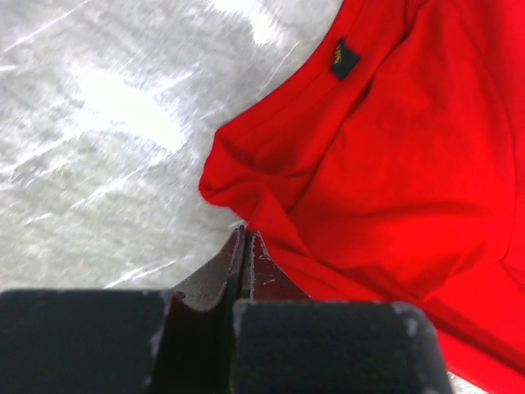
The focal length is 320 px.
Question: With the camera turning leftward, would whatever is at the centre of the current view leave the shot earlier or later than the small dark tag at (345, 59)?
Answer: later

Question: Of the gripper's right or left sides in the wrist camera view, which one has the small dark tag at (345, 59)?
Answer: right

